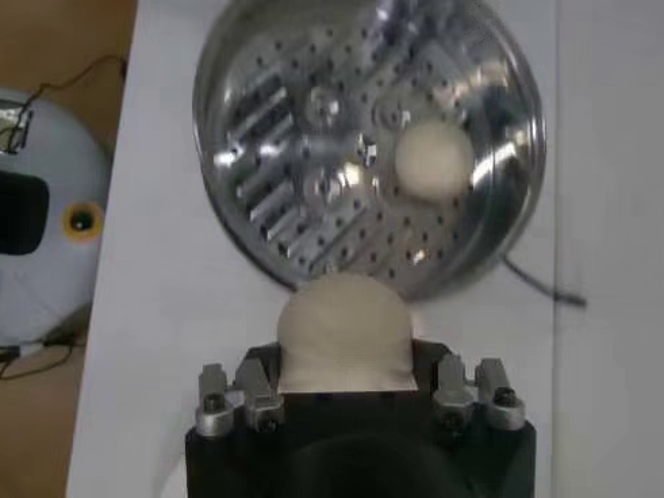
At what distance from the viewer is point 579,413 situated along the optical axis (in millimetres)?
598

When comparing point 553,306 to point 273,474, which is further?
point 553,306

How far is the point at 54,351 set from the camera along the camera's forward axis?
1.164m

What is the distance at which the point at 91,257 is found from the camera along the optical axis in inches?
38.54

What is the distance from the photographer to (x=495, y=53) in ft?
1.327

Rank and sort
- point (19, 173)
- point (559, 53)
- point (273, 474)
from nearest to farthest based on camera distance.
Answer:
point (273, 474) → point (559, 53) → point (19, 173)

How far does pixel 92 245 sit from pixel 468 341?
2.684 feet

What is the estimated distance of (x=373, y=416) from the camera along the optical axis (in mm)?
155

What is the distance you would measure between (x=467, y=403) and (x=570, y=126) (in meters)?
0.636

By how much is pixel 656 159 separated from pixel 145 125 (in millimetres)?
717

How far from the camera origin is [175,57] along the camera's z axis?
0.562 m

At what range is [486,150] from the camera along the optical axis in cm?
43.5

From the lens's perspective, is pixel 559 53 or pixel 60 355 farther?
pixel 60 355

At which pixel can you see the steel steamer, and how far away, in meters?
[367, 137], 0.435 meters

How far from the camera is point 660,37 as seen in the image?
665 mm

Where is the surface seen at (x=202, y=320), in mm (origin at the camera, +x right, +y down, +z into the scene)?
(-153, 84, 526)

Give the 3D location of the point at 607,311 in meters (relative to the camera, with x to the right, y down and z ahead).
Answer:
(0.396, 0.090, 0.629)

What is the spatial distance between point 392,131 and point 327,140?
0.065 m

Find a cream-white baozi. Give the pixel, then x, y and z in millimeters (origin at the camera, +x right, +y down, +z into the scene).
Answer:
[345, 332], at (7, 43, 229)
